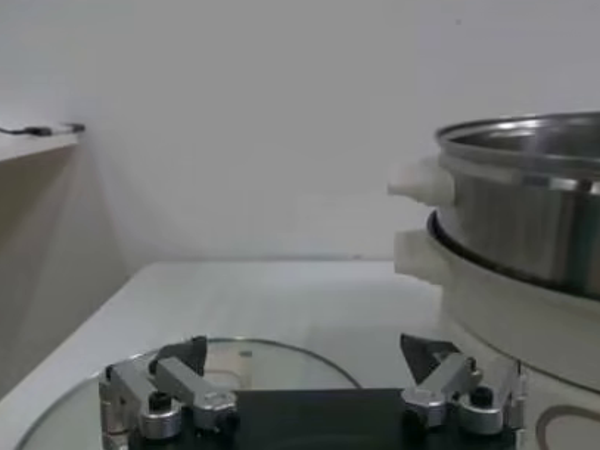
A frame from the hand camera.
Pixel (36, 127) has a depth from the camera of 671 mm.
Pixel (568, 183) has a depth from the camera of 251 mm.
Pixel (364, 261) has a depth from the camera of 722 mm.
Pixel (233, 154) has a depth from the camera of 712 mm.
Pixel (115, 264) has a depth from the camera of 776 mm.
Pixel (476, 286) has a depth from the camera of 320 mm.
